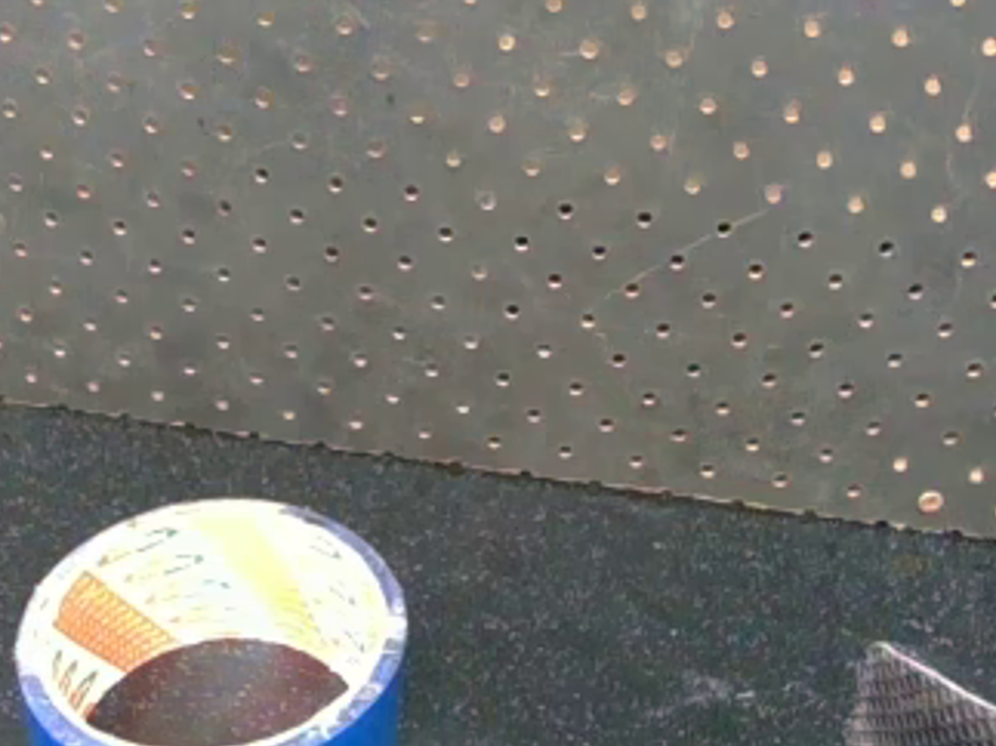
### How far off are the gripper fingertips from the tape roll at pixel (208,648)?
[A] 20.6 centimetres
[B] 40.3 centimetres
A

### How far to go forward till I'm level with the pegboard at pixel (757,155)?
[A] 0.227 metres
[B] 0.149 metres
A

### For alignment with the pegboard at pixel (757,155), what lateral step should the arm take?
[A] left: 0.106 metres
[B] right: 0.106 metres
B

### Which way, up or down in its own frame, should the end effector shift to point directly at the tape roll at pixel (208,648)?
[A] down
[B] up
A

